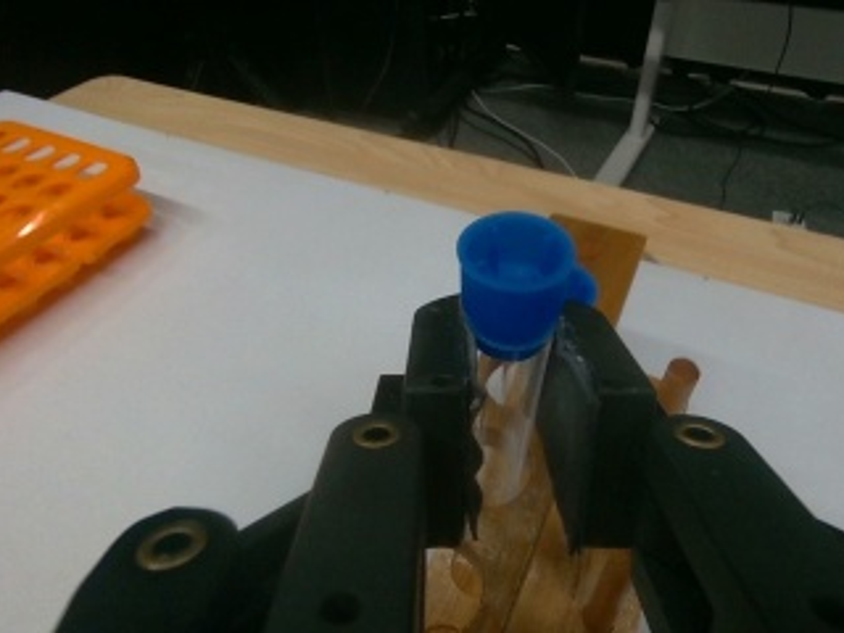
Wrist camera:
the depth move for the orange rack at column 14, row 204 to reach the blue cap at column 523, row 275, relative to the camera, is closer
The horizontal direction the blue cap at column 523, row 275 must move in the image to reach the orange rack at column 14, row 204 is left.
